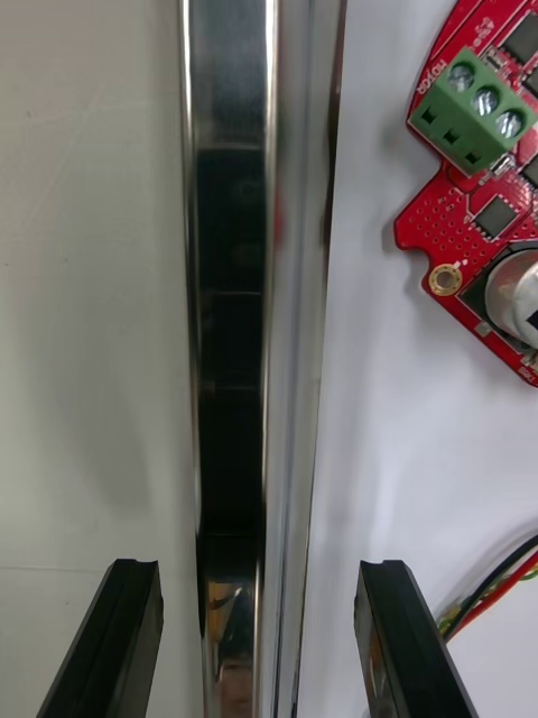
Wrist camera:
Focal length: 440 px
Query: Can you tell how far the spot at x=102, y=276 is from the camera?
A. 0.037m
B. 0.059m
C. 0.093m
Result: C.
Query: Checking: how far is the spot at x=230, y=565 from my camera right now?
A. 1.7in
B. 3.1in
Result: B.
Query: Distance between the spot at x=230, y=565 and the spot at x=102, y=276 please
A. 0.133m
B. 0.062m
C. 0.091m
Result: B.
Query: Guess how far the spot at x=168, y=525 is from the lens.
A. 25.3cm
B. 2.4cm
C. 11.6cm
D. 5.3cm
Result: C.
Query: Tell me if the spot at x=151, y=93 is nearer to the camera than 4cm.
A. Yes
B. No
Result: B.
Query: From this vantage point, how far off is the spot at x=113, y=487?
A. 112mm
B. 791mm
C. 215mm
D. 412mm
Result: A.
